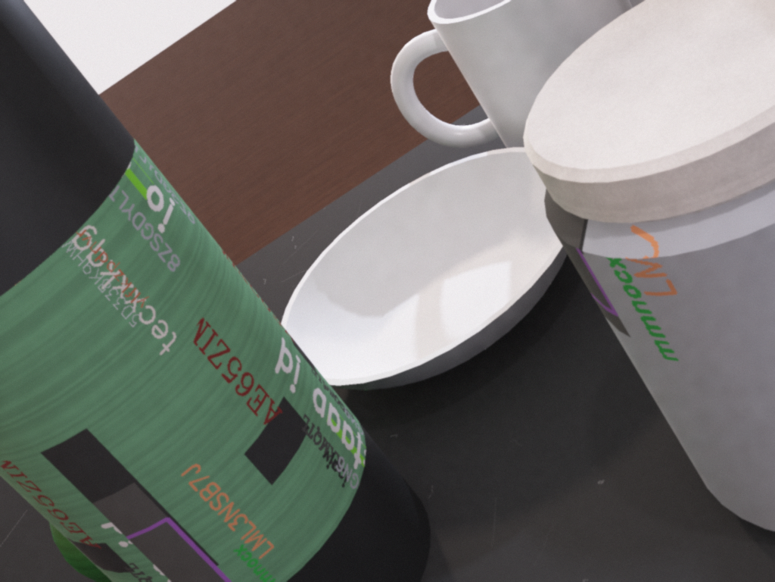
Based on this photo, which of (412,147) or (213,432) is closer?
(213,432)

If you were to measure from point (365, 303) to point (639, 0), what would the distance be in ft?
0.641

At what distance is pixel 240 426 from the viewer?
0.974 ft

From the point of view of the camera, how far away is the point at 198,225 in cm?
30.7

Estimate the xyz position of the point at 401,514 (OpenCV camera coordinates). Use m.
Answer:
(0.004, 0.069, 0.344)

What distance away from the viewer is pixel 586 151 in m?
0.235

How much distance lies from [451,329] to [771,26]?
0.722ft

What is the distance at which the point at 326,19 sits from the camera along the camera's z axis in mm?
3805

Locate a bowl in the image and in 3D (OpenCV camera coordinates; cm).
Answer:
(428,274), at (1.8, -0.7, 47.5)

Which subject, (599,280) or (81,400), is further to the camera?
(81,400)

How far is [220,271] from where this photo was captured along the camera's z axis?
11.96 inches

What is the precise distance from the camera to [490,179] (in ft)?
1.561

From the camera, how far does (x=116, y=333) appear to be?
273 millimetres

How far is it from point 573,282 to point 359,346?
0.093m

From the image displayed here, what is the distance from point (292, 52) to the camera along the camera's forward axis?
3.725 meters

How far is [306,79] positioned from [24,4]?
3.198 metres

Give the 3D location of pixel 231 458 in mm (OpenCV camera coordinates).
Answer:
(-42, 45, 296)

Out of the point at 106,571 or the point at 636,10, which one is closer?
the point at 636,10
